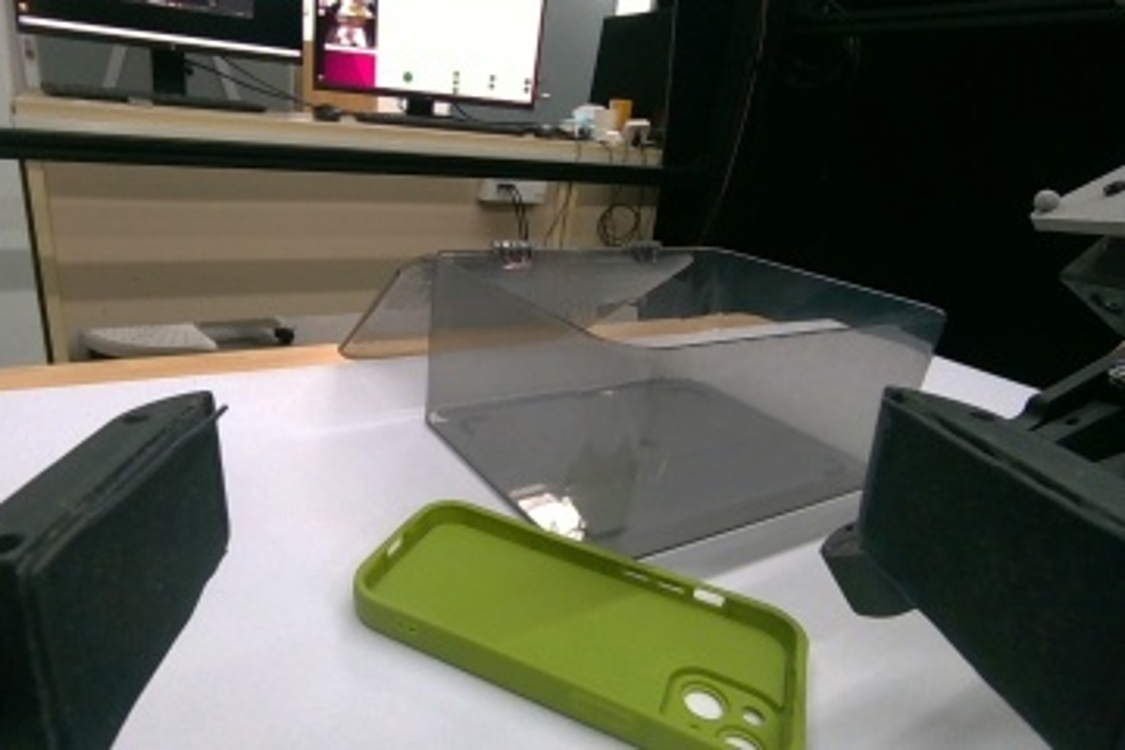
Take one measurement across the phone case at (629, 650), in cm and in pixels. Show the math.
Actual size ≈ 15.4 cm
Edge pixels: (365, 560), (806, 710)
Size in the image = √((806 - 365)² + (710 - 560)²) = 466 px
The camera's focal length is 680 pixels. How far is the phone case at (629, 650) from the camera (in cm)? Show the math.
Distance from the camera = focal length × actual size / size in the image = 680 × 15.4 / 466 = 22.5 cm
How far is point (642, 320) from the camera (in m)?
0.48
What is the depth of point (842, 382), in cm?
31.3
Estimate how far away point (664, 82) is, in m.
1.87
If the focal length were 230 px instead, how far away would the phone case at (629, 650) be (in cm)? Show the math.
Distance from the camera = focal length × actual size / size in the image = 230 × 15.4 / 466 = 7.6 cm
